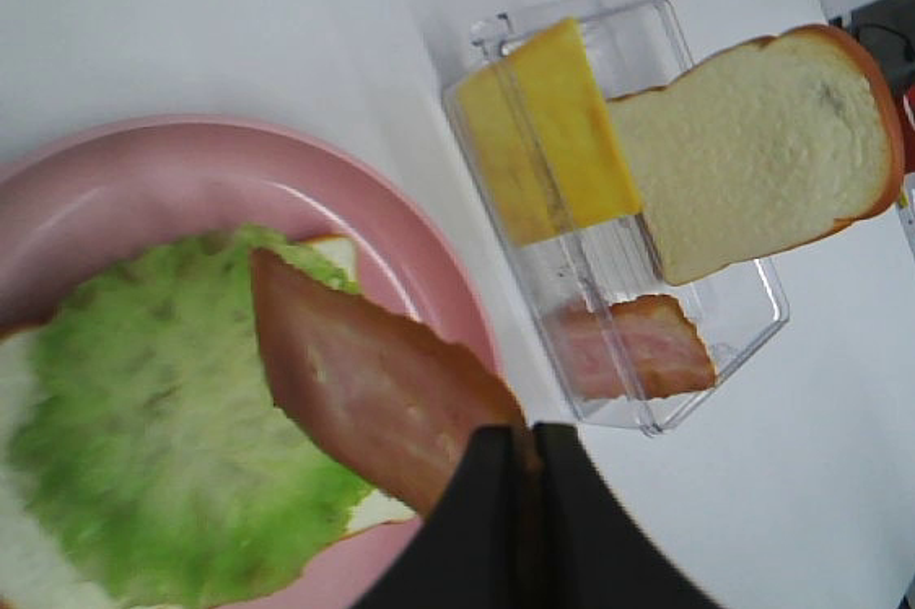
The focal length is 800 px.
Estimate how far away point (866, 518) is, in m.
0.547
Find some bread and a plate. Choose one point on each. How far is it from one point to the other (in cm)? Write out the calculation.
Bread: pixel (769, 147), depth ≈ 38.2 cm
Plate: pixel (114, 191), depth ≈ 25.8 cm
Difference in the image plane ≈ 25.0 cm
Depth difference = 38.2 - 25.8 = 12.4 cm
Total distance = √(difference in the image plane² + depth difference²) = √(25.0² + 12.4²) = 27.9 cm
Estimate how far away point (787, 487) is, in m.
0.493
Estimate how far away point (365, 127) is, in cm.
34.1
